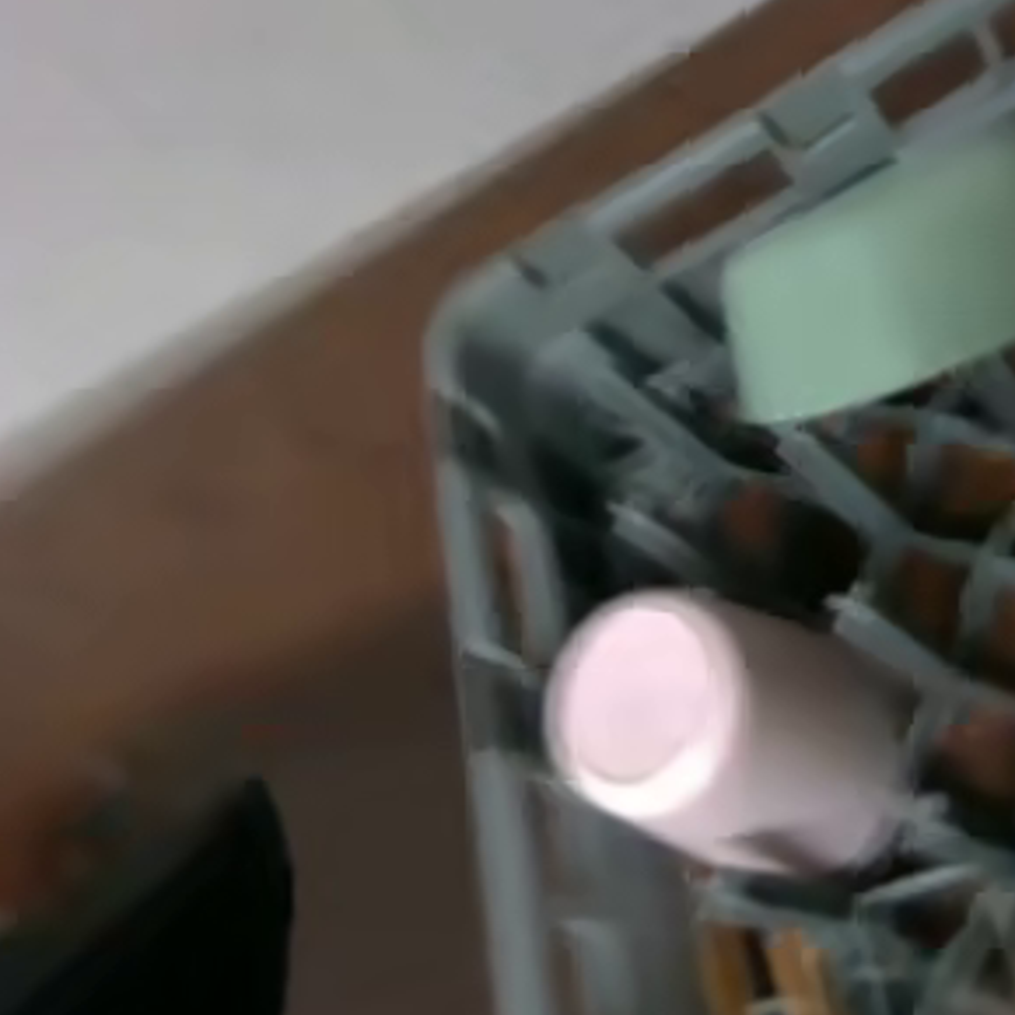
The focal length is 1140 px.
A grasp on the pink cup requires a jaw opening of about 62 mm.
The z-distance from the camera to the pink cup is 269 mm.
